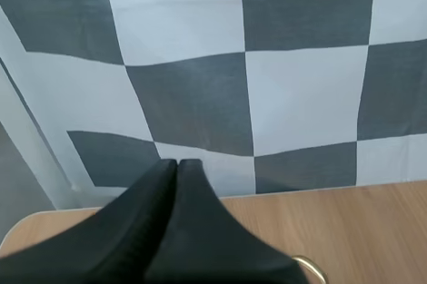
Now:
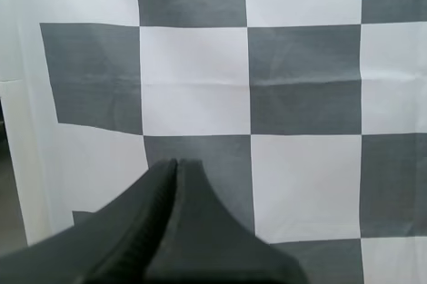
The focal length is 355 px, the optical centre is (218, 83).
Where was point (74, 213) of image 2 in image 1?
[70, 134]
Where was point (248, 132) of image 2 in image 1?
[242, 50]
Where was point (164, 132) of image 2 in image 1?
[149, 58]
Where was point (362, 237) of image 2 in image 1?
[358, 140]
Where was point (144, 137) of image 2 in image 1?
[127, 67]
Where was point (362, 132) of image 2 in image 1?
[370, 42]
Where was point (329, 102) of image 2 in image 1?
[335, 12]
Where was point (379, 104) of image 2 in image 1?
[392, 11]
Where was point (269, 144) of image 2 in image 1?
[266, 61]
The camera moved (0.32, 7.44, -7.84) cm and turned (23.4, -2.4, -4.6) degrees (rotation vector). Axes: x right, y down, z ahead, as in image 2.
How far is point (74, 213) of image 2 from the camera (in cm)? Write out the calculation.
Same point in image 1: (70, 134)
Lens distortion: small
Without the rotation = (70, 134) rotated by (-23.4, 2.4, 4.6) degrees = (56, 284)
Disparity in y = 284 − 213 = 71 px
Pixels from centre = 284 − 83 = 201 px
Depth = (focal length × move down − pixels from centre × move ahead) / disparity = (355 × 7.44 − 201 × (-7.84)) / 71 = (2641.2 − (-1575.84)) / 71 = 4217.04 / 71 = 59.4 cm
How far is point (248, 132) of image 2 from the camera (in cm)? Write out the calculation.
Same point in image 1: (242, 50)
Lens distortion: small
Without the rotation = (242, 50) rotated by (-23.4, 2.4, 4.6) degrees = (255, 202)
Disparity in y = 202 − 132 = 70 px
Pixels from centre = 202 − 83 = 119 px
Depth = (focal length × move down − pixels from centre × move ahead) / disparity = (355 × 7.44 − 119 × (-7.84)) / 70 = (2641.2 − (-932.96)) / 70 = 3574.16 / 70 = 51.1 cm
